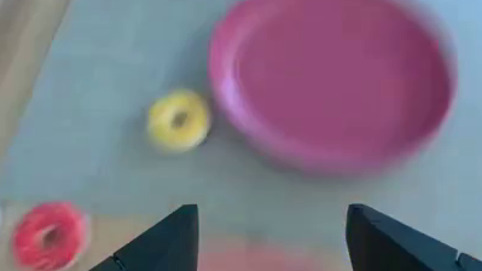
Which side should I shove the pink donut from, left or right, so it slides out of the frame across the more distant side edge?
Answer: left
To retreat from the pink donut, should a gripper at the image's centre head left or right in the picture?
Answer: right
